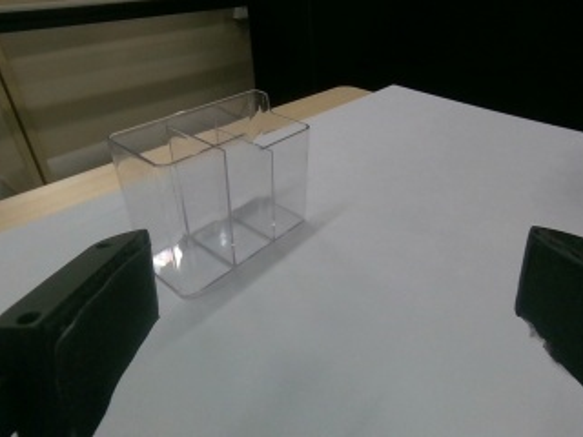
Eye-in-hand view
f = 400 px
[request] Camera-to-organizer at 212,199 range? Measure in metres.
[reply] 0.242 m
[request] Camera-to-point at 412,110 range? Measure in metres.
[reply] 0.562 m
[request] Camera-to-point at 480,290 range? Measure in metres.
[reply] 0.272 m
